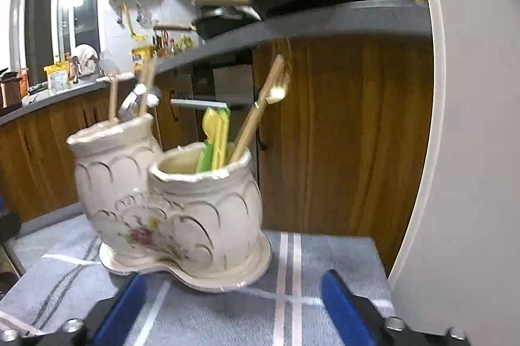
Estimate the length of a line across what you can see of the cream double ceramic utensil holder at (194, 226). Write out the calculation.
True span ≈ 11.6 cm
Opposite edges: (119, 203), (260, 226)
Span in pixels = √((260 − 119)² + (226 − 203)²) = 143 px
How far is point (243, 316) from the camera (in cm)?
19.7
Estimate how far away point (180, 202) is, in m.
0.17
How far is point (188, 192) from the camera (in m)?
0.17
